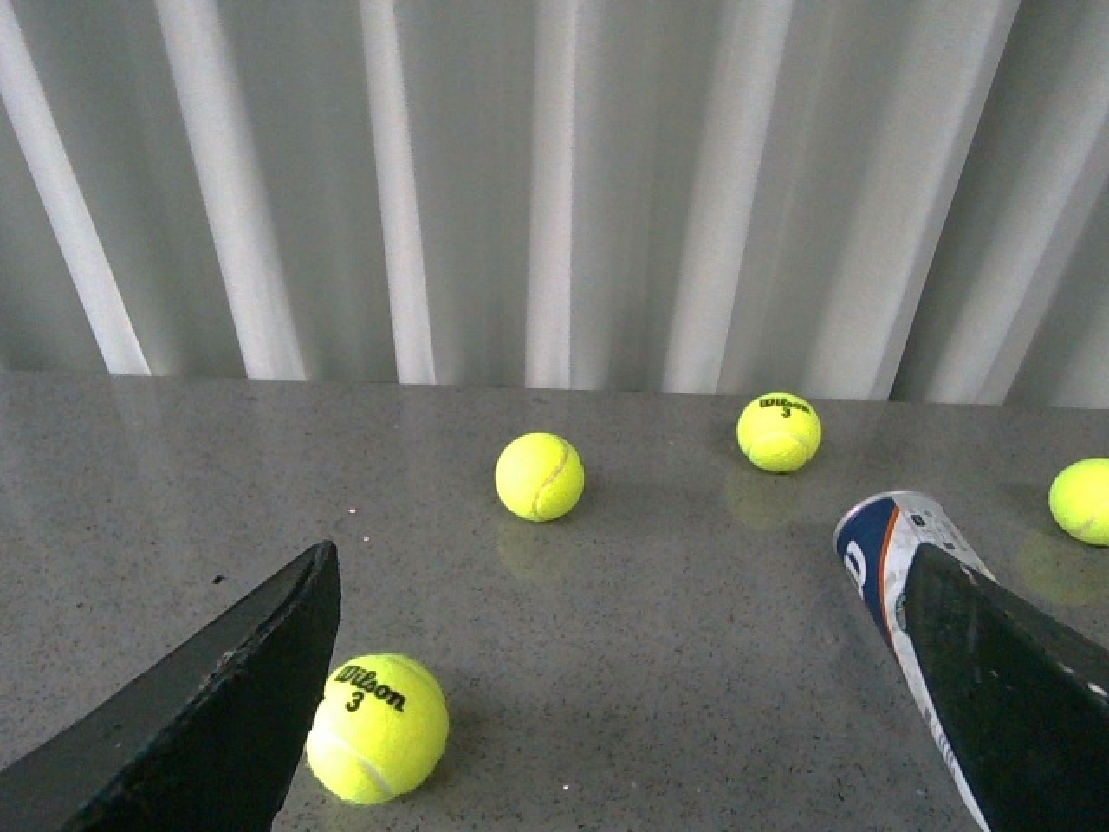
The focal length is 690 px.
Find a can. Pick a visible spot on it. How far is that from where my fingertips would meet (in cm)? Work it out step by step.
Where the fingertips would meet: at (614, 572), depth ≈ 10.2 cm
Can: at (879, 536), depth ≈ 39.7 cm
Ahead = object depth - fingertip depth = 39.7 - 10.2 = 29.5 cm
Right of the fingertips ≈ 17.9 cm
Down from the fingertips ≈ 4.2 cm
Straight-line distance = √(ahead² + right² + down²) = √(29.5² + 17.9² + 4.2²) = 34.8 cm
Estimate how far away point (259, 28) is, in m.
0.543
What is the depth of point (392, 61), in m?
0.543
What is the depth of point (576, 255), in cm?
63.2
